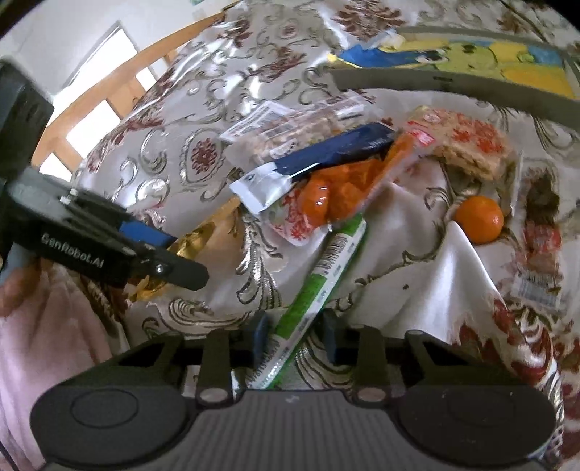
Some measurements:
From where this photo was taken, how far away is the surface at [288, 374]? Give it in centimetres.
The surface at [288, 374] sits about 13.6 centimetres away.
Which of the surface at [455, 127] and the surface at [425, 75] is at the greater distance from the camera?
The surface at [425, 75] is deeper.
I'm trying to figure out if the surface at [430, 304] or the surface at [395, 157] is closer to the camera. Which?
Should be the surface at [430, 304].
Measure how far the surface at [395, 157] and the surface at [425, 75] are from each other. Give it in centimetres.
Roughly 17.1 centimetres in a straight line.
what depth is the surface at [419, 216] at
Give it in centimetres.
Its depth is about 17.4 centimetres.
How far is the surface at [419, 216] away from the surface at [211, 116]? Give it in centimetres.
Somewhere around 30.1 centimetres.
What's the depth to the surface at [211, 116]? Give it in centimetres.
The camera is 32.7 centimetres from the surface at [211, 116].
